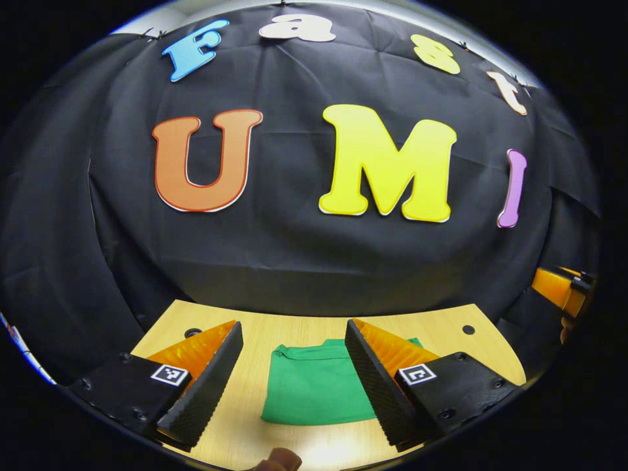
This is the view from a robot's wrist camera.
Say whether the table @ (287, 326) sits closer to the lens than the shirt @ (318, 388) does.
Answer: no
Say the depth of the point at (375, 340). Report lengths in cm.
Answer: Looking through the camera, the point at (375, 340) is about 10.7 cm away.
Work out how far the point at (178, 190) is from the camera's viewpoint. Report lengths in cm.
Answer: The camera is separated from the point at (178, 190) by 43.1 cm.
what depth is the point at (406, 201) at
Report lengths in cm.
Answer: The estimated depth of the point at (406, 201) from the camera is 46.3 cm.
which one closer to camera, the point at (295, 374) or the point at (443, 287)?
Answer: Between the point at (295, 374) and the point at (443, 287), the one closer to the camera is the point at (295, 374).
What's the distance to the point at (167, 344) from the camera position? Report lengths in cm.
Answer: Measured from the camera, the point at (167, 344) is 36.8 cm away.
